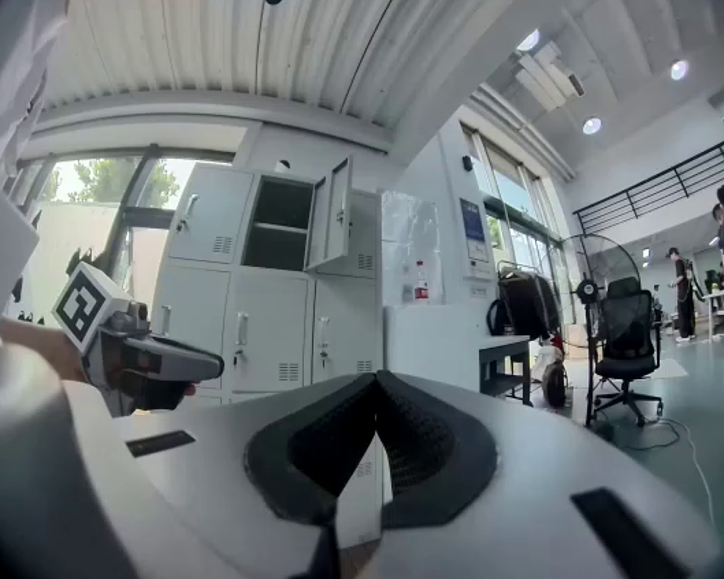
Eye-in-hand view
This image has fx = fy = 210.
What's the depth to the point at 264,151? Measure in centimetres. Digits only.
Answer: 124.7
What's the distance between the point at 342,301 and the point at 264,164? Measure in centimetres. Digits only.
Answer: 117.4
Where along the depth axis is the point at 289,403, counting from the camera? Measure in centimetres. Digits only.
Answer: 7.6
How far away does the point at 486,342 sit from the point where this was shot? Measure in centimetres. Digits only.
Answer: 111.6
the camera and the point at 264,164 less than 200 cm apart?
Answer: yep
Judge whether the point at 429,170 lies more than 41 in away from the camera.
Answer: yep
